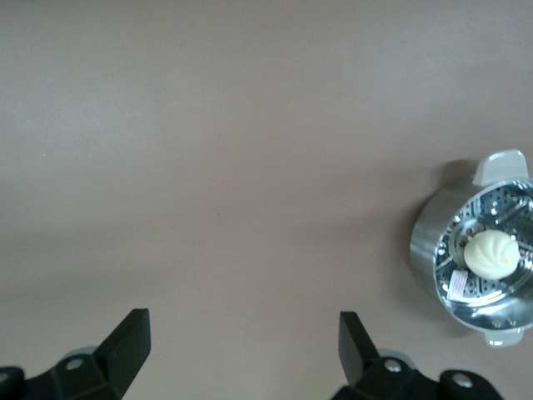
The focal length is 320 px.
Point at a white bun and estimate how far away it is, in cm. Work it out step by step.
Pixel: (490, 252)
Edges: (491, 230), (491, 279)
Size in pixels = 279 − 230 = 49 px
Physical size ≈ 7.9 cm
Distance = focal length × physical size ÷ size in pixels = 320 × 7.9 ÷ 49 = 51.6 cm
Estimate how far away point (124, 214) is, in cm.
50.6
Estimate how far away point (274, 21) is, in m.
0.458
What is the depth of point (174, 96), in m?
0.473
